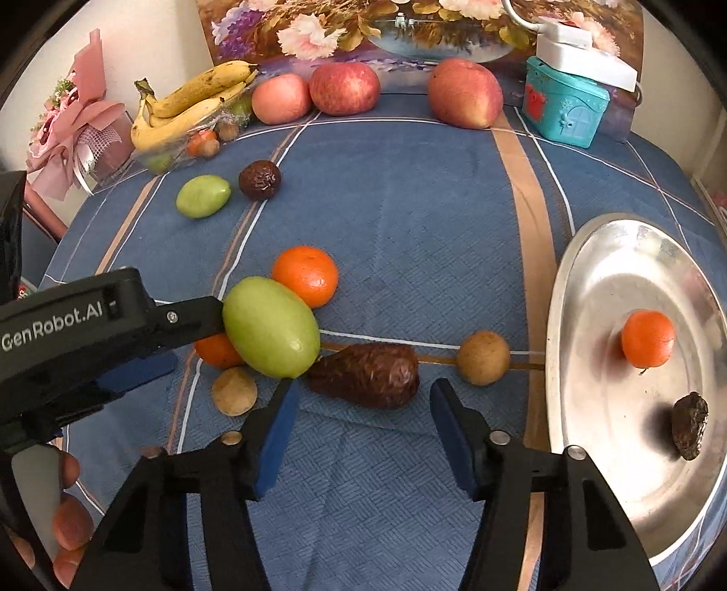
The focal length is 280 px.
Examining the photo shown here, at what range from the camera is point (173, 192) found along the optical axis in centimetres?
24.5

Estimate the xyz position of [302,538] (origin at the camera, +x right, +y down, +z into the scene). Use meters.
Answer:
(-0.030, 0.115, 0.105)

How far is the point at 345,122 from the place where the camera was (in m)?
0.237

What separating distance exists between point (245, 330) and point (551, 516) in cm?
13.0

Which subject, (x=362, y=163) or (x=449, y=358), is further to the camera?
(x=362, y=163)

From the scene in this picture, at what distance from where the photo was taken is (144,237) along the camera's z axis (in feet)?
0.731

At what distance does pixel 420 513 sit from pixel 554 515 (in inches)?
2.94

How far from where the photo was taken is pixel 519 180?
0.554ft

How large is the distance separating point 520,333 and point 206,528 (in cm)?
15.5

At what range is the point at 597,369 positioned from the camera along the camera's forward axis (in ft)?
0.375

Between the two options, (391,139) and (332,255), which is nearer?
(332,255)

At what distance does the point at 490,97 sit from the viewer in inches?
6.82

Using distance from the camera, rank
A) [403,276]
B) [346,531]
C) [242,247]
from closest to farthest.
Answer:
[346,531] < [403,276] < [242,247]

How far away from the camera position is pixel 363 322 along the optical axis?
14.9cm

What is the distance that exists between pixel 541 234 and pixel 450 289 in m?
0.079

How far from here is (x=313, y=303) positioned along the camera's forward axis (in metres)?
0.143

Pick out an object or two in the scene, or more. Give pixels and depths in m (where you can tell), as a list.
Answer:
- round brown fruit [482,356]: 0.114 m
- teal box [566,107]
- dark brown avocado [365,375]: 0.114 m
- dark fruit [689,424]
- silver plate [585,290]: 0.129 m
- tangerine [647,339]

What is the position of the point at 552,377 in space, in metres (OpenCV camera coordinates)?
(0.078, 0.027, 0.093)
